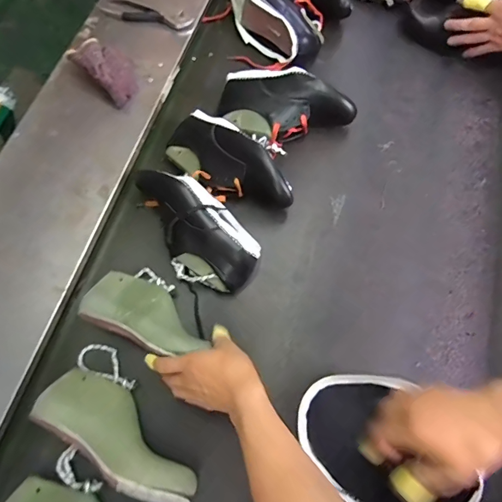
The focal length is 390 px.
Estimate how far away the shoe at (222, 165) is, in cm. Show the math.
Edges: (176, 128), (292, 203)
Physical span parallel to the image plane ≈ 23.6 cm
Span in pixels = √((292 - 176)² + (203 - 128)²) = 138 px
Distance from the camera = focal length × physical span / span in pixels = 390 × 23.6 / 138 = 66.7 cm
